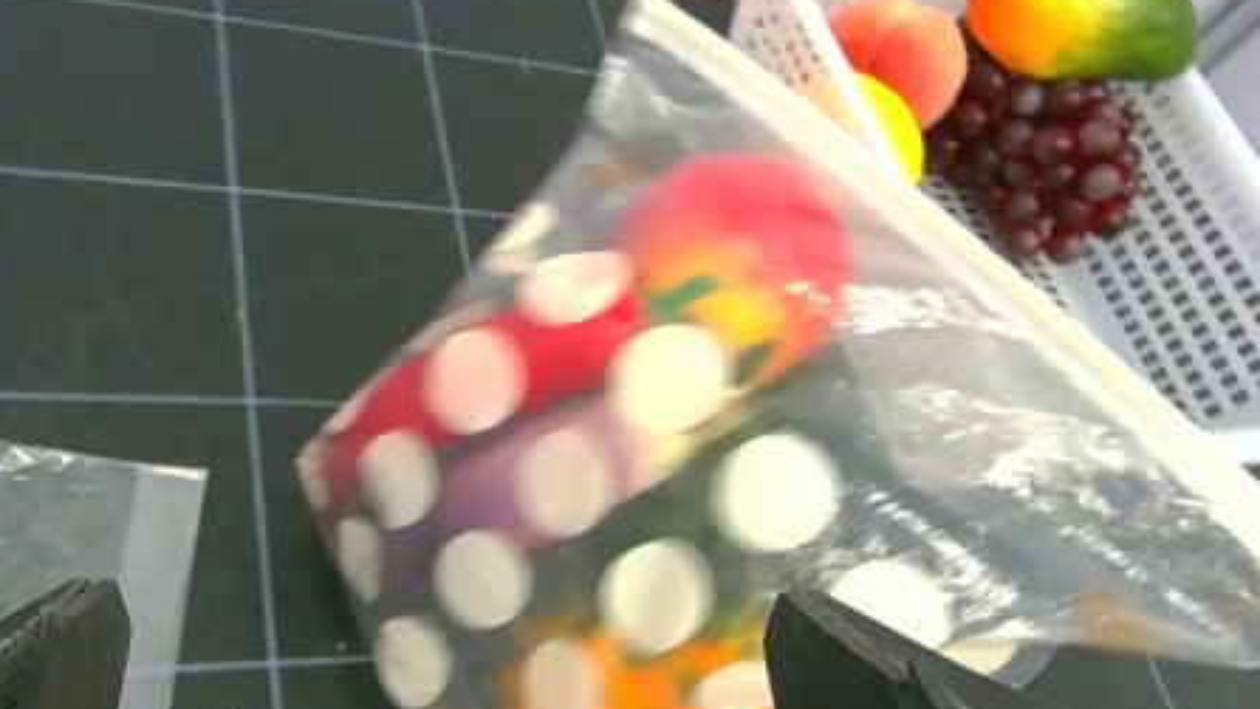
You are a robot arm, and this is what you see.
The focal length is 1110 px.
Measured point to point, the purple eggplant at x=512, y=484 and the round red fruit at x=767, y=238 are 9.4 cm apart.
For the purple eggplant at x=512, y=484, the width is 3.4 cm.
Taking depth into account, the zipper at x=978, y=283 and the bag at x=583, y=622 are 13.1 cm apart.
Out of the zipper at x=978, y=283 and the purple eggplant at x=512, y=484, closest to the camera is the zipper.
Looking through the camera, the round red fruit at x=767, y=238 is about 27.9 cm away.
